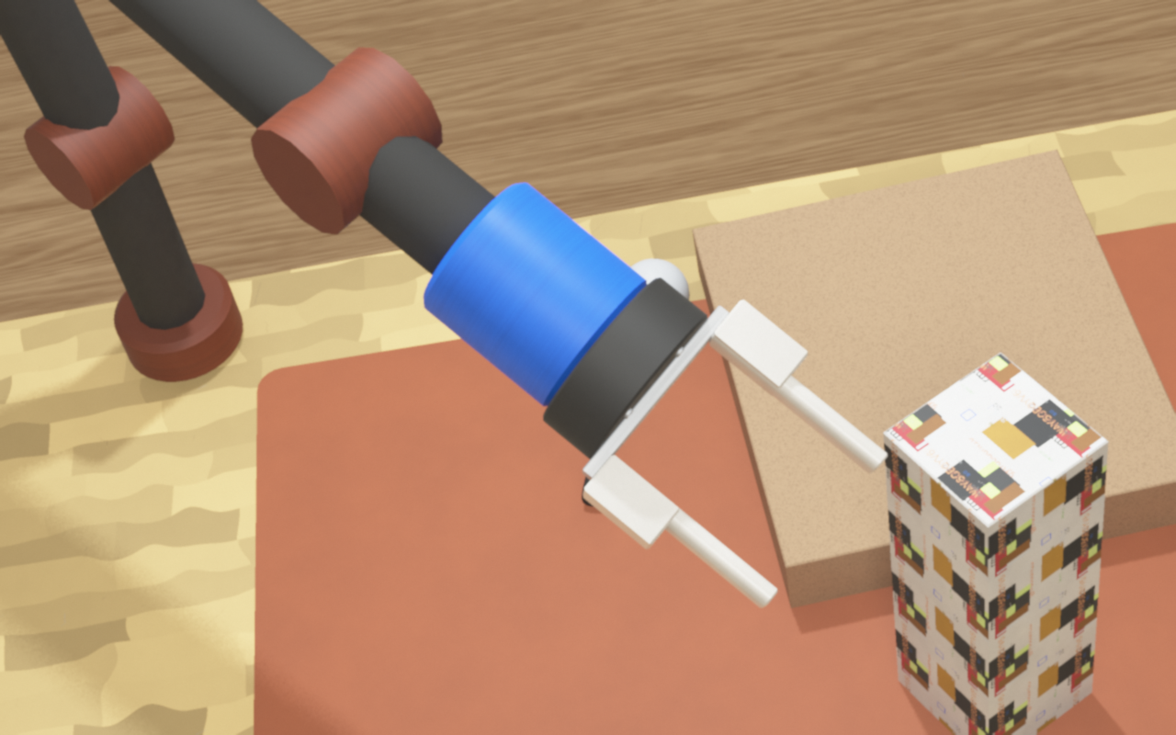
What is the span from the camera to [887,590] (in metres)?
1.175

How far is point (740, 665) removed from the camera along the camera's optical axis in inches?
45.60

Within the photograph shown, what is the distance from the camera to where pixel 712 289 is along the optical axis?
127.7 cm

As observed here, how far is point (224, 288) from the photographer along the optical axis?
52.88 inches

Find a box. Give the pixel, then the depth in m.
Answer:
(995, 552), 0.958 m

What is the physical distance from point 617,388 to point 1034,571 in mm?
227

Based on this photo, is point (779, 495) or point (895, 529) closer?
point (895, 529)

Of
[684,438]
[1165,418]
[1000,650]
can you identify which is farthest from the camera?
[684,438]

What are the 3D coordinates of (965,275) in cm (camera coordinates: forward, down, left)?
(125.7, -5.3, -21.6)

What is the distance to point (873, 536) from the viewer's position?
1.151m

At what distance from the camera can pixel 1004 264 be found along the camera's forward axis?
125.8 cm

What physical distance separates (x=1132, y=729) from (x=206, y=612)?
1.659ft

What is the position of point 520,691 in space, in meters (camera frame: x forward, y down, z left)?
(1.167, 0.172, 0.036)

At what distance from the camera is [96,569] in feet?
4.139

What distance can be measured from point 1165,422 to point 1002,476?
0.252 meters

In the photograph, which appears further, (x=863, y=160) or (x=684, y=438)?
(x=863, y=160)

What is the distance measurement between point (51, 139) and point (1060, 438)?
573 millimetres

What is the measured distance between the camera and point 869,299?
49.43 inches
